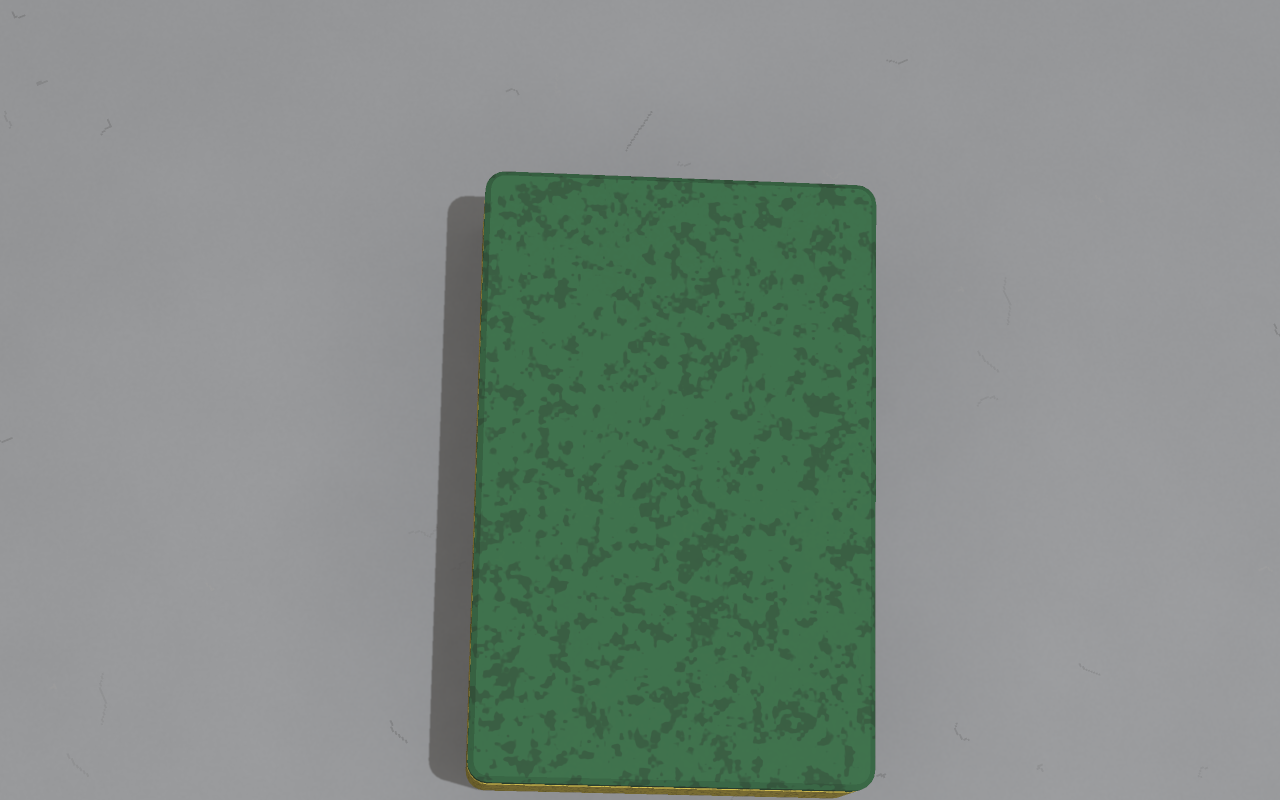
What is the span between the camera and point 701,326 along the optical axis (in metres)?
0.471

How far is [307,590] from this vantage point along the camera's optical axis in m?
0.488

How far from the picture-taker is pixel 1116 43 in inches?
20.48

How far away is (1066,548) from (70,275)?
0.192 m

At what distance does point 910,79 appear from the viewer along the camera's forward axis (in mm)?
516

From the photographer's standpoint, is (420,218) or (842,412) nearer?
(842,412)

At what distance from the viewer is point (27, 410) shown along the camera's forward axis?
0.490 meters

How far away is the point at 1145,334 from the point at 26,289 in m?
0.210

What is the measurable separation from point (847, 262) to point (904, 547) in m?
0.058

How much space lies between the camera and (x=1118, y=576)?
500 mm

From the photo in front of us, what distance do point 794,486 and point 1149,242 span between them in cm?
9.5

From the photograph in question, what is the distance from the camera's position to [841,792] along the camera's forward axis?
1.527 ft

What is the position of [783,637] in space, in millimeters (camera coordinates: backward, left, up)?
(-462, -25, -41)

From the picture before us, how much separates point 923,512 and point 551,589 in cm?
7.9

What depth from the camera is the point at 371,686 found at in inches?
19.11

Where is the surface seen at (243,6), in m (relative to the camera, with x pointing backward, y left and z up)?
(-0.508, 0.075, 0.075)

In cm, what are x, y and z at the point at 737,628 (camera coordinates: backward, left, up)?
(-46.1, -1.7, -3.9)

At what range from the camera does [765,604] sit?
18.21 inches

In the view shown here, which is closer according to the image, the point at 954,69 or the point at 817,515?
the point at 817,515

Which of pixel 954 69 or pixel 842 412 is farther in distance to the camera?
pixel 954 69

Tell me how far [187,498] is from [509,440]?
66 millimetres
